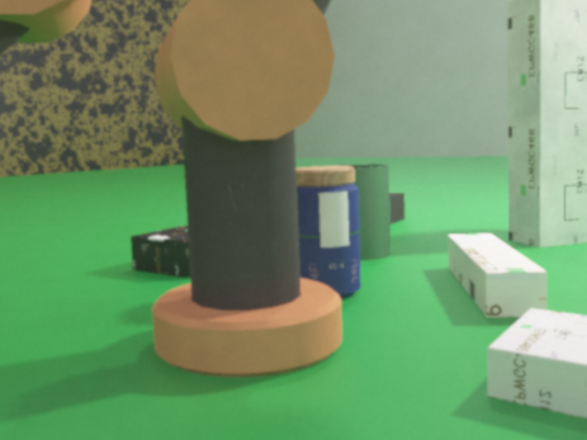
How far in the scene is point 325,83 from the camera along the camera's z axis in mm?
371

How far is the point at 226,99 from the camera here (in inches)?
13.91

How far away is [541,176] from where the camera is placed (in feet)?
2.435

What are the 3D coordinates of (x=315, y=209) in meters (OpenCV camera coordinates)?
(0.018, -0.009, 0.525)

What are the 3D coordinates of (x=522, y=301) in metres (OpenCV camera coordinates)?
(0.174, 0.062, 0.477)

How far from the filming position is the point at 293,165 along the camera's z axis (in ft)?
1.336

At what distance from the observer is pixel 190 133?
388 mm

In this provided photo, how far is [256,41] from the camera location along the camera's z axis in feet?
1.165

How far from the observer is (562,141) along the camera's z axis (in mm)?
746

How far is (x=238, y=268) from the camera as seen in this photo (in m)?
0.387

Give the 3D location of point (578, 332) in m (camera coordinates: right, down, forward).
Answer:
(0.160, 0.063, 0.355)

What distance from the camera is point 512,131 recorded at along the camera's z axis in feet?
2.559
